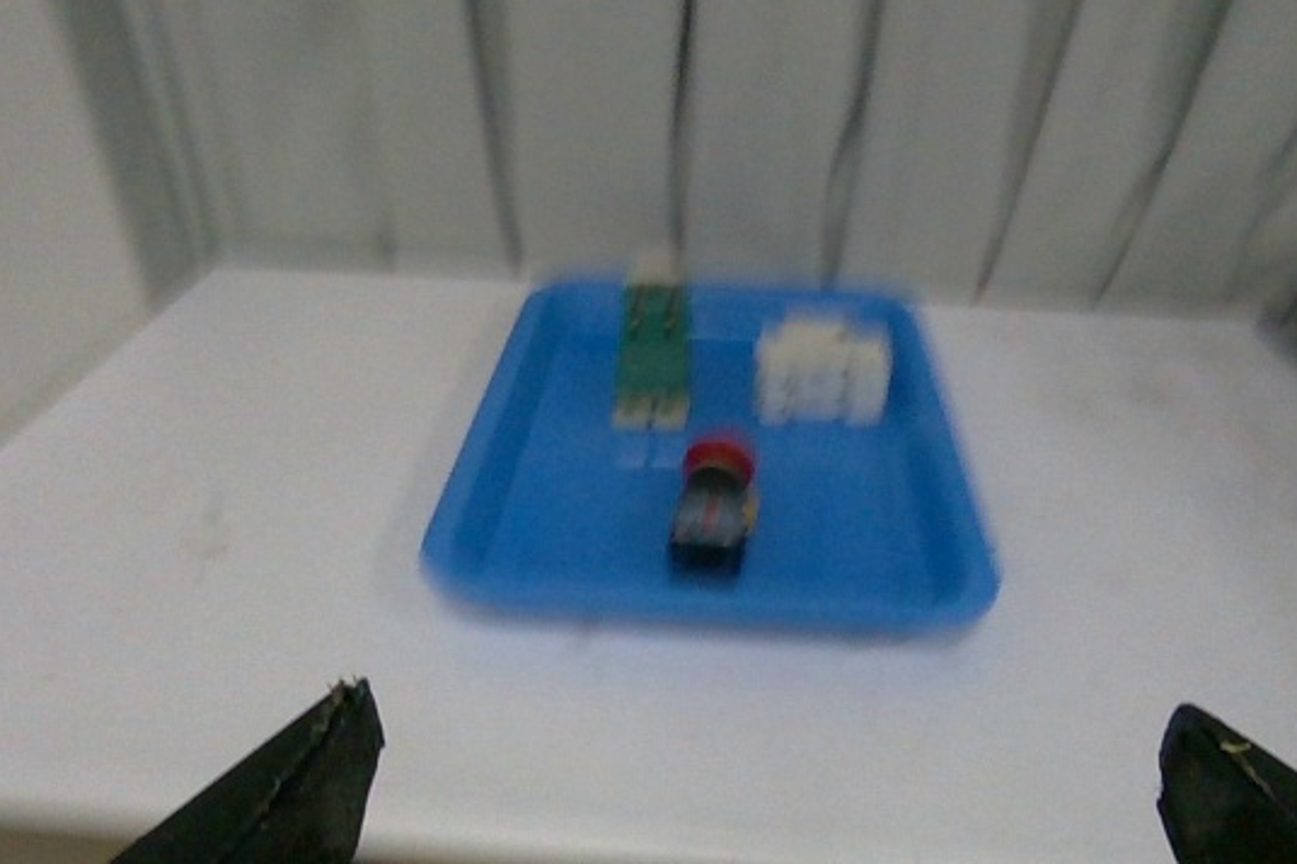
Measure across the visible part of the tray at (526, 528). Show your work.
True span ≈ 25.7 cm
Edges: (465, 444), (966, 468)
Apparent span = √((966 - 465)² + (468 - 444)²) = 502 px
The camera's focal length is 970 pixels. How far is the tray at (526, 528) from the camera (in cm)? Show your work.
Distance = focal length × true span / apparent span = 970 × 25.7 / 502 = 49.7 cm
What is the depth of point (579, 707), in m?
0.407
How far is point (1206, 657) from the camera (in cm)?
43.4
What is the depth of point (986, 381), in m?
0.615
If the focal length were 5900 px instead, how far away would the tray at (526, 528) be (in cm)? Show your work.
Distance = focal length × true span / apparent span = 5900 × 25.7 / 502 = 302.1 cm
